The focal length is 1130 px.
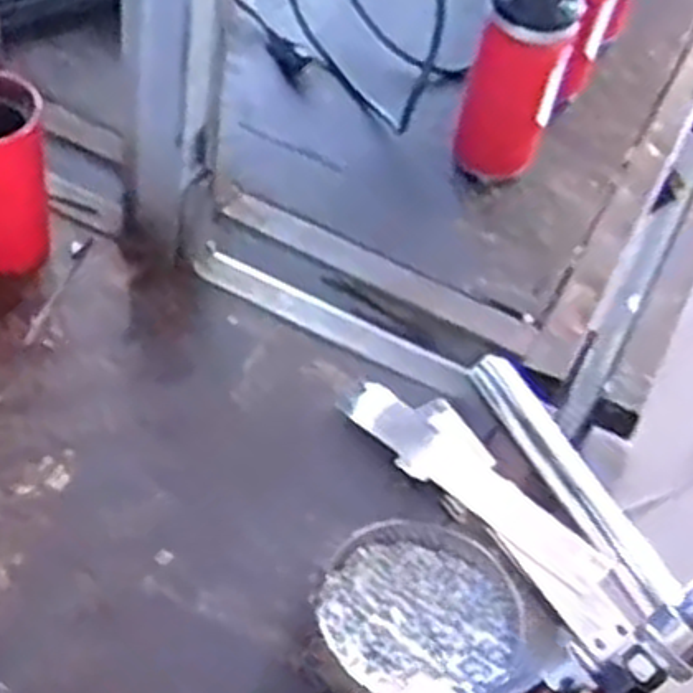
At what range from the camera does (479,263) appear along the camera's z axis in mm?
1063

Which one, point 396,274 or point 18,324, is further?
point 396,274

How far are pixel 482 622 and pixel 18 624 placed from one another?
12.75 inches

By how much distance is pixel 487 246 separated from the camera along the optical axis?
1.076 metres

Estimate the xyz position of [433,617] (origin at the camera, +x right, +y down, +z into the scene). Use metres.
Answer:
(0.060, 0.191, 0.798)

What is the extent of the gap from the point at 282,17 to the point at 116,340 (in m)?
0.471

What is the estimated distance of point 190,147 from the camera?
0.875 m

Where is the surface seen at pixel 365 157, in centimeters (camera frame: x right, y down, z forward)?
(1.7, -18.2, 112.0)

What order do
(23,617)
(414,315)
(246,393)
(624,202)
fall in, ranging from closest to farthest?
(23,617) → (246,393) → (414,315) → (624,202)

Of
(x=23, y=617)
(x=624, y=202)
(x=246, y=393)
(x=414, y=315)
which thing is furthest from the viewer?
(x=624, y=202)

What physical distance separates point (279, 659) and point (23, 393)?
29.5 cm

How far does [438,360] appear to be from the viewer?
961 millimetres

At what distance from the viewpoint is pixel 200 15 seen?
77.6 centimetres

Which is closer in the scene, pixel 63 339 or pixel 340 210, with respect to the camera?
pixel 63 339

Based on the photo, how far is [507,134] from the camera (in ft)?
3.606

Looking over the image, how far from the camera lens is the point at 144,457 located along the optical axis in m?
0.857

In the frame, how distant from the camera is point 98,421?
0.870 metres

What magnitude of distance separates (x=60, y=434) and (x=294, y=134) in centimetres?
41.1

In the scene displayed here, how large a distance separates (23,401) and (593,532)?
0.448m

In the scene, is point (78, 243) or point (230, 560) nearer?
point (230, 560)

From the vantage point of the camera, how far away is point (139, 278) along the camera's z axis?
93.3 centimetres

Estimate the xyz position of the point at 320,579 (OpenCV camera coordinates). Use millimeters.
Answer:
(-18, 166, 798)

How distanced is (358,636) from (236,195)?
452mm
